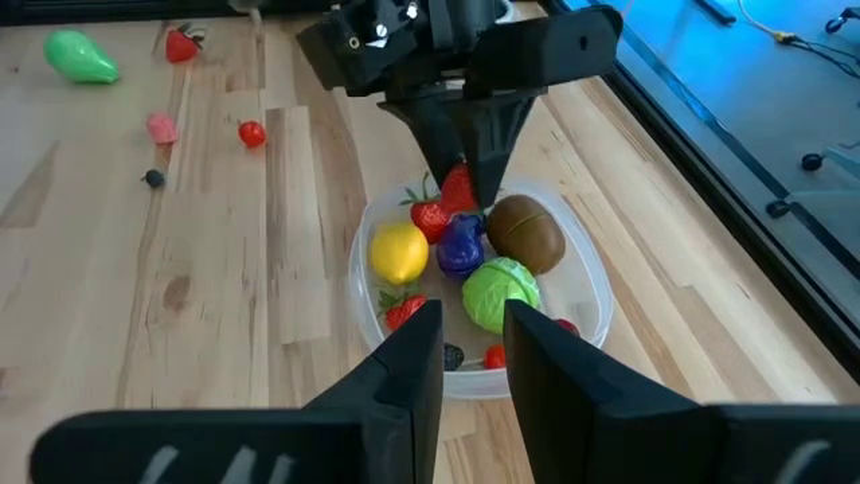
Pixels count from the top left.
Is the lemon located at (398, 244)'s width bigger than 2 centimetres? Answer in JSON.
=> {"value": true}
